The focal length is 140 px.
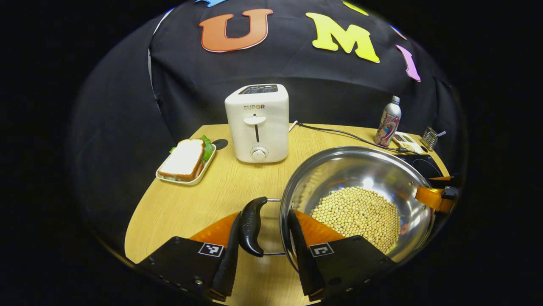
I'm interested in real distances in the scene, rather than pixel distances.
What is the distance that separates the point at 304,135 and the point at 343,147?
0.19 meters

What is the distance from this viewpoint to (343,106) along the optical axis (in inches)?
18.93

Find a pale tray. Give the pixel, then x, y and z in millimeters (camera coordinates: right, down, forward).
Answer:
(196,181), at (-144, 58, 236)

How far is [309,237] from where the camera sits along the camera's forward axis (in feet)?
0.27

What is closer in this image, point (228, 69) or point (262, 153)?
point (262, 153)

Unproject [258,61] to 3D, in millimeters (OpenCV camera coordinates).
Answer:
(-43, -392, 389)

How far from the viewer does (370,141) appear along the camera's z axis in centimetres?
35.1

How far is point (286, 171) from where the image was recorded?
27.2 centimetres

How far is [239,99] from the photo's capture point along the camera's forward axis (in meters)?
0.21

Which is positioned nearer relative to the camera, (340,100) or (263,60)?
(263,60)

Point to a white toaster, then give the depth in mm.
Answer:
(257, 123), 217 mm

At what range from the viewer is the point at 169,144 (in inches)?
20.09

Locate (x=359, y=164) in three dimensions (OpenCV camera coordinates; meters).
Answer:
(0.158, 0.019, 0.202)

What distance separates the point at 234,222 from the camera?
11.3 cm

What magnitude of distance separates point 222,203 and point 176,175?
0.389ft

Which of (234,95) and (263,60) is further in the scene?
(263,60)

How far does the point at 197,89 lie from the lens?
433 mm

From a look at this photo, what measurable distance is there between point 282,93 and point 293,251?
26.1 centimetres

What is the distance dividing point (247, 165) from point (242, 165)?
0.55 inches
